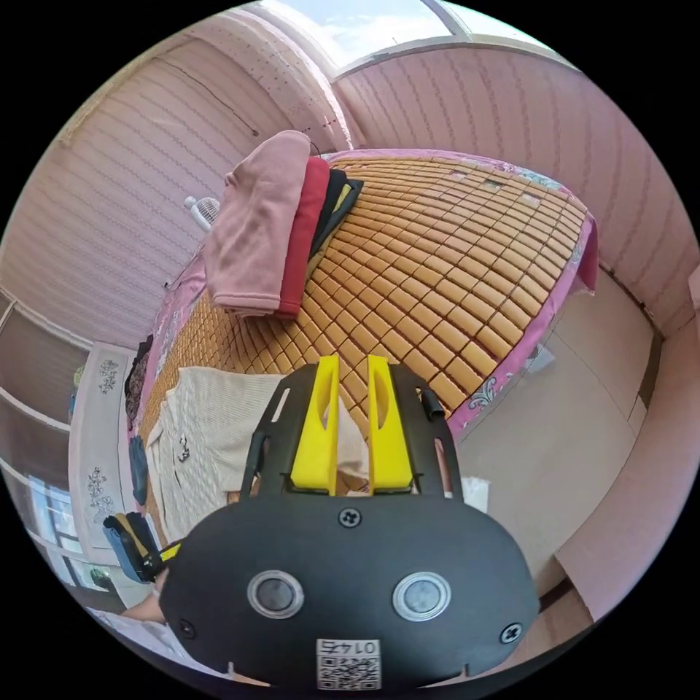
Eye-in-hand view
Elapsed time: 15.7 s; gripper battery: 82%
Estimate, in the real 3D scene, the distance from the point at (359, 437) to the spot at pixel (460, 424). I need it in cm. 11.1 centimetres
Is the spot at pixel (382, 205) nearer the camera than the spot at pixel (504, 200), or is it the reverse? The spot at pixel (504, 200)
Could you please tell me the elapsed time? 15.7 s
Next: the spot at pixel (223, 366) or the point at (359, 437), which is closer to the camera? The point at (359, 437)
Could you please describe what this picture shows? A fisheye view shows a black gripper with yellow fingers in front of a bed covered with a tan tiled mat, with a stack of folded clothes and a cream knitted garment on it, in a room with pink patterned walls.
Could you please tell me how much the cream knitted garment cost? I'm afraid the photo can't tell me its price.
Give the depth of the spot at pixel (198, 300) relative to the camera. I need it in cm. 65.2 centimetres
